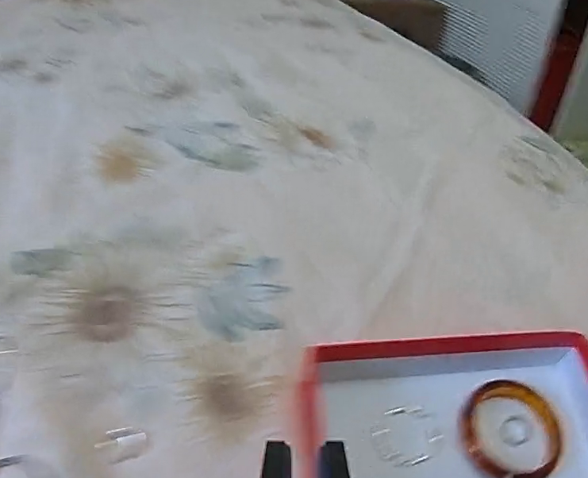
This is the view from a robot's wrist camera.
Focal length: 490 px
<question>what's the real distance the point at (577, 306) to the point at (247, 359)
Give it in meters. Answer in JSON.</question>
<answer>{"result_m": 0.272}</answer>
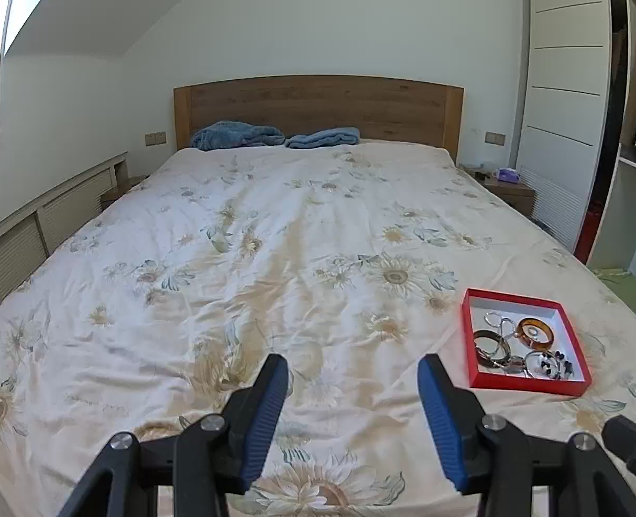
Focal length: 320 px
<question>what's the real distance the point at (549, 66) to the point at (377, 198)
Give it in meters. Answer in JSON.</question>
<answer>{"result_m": 1.650}</answer>
